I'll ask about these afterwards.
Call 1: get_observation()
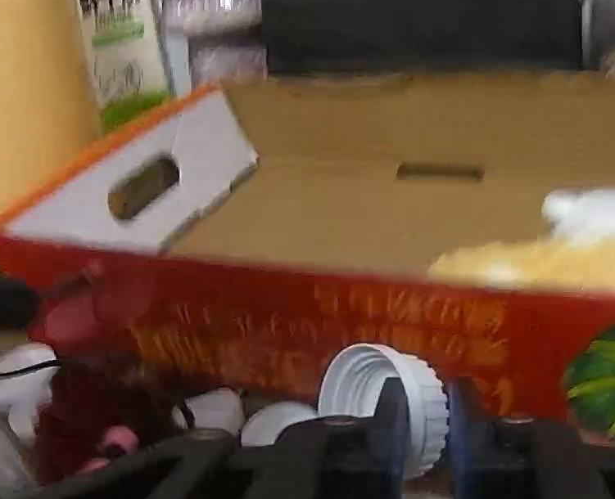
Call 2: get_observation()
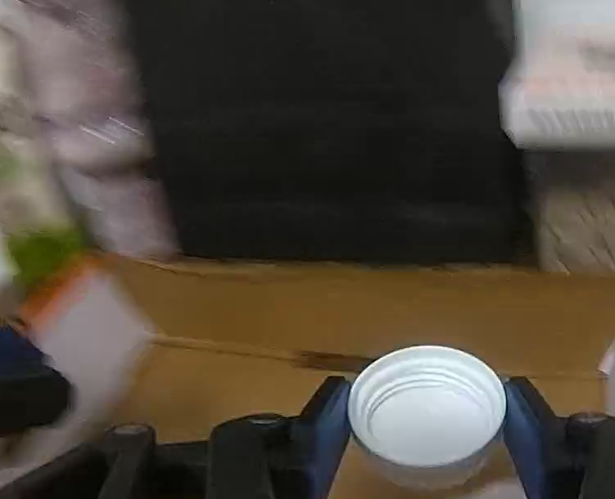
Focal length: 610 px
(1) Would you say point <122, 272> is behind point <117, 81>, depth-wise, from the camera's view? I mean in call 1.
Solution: Nope
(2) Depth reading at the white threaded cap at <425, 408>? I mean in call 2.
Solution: I'd estimate 13.2 centimeters.
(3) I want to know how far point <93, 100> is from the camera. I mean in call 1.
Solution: Estimated at 39.6 centimeters.
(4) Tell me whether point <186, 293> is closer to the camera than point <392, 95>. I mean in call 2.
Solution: Nope
